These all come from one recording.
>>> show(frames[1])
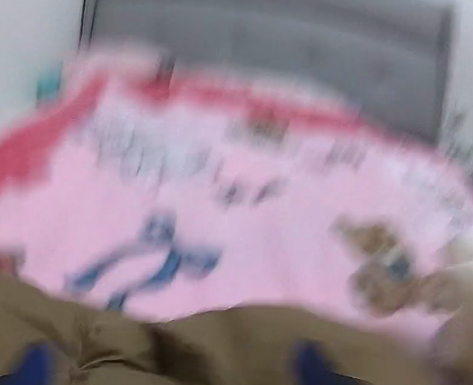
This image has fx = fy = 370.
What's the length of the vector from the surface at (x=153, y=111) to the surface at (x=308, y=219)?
59.5 cm.
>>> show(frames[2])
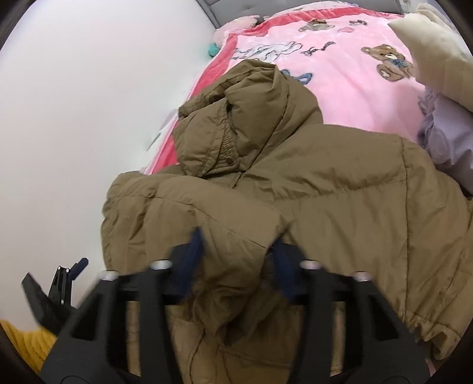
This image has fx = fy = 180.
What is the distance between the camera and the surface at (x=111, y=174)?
63.2 cm.
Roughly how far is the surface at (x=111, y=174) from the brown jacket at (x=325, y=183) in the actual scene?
76.7 cm.
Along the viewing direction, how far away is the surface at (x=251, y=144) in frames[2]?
22.8 cm.
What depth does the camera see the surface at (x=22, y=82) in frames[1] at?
107.2 cm.
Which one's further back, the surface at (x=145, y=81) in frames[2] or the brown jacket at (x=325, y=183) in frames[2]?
The surface at (x=145, y=81) in frames[2].
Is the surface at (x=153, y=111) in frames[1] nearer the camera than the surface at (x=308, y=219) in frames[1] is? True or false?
False.
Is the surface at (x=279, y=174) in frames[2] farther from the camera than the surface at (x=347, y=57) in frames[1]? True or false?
False.
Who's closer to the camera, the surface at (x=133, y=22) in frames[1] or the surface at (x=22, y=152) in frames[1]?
The surface at (x=22, y=152) in frames[1].
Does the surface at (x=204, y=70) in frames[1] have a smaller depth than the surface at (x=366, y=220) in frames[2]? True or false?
False.
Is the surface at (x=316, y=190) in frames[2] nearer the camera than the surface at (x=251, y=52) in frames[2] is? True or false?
True.
